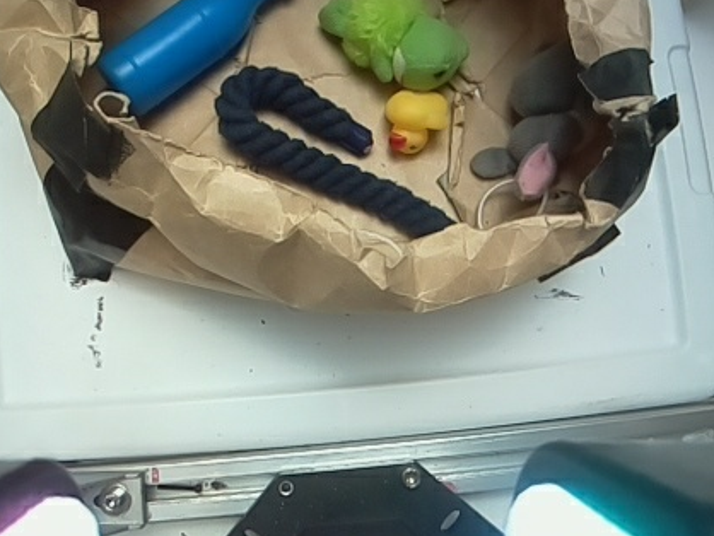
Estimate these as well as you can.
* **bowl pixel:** not visible
* **the spot at [250, 256] depth:** 18.7cm
* **distance camera to the spot at [357, 142]:** 29.6cm
* **direct distance the green animal near [395, 34]–the spot at [345, 140]:** 5.9cm
